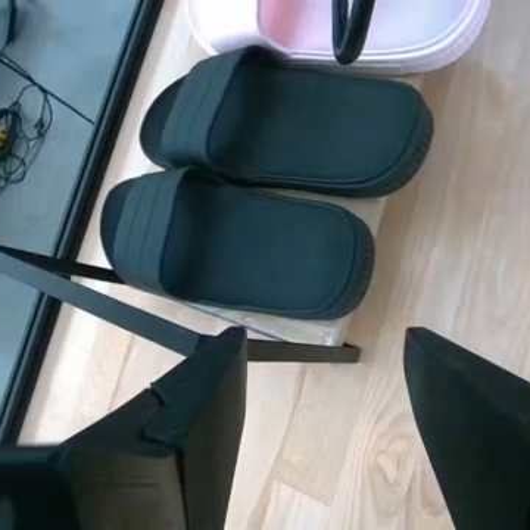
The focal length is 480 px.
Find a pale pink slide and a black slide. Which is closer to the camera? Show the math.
Pale pink slide: at (424, 30), depth ≈ 29.0 cm
Black slide: at (293, 127), depth ≈ 32.3 cm
Compare the depths: 29.0 < 32.3
Answer: pale pink slide
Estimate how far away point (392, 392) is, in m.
0.325
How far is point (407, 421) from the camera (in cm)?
31.6
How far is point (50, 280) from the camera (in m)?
0.241
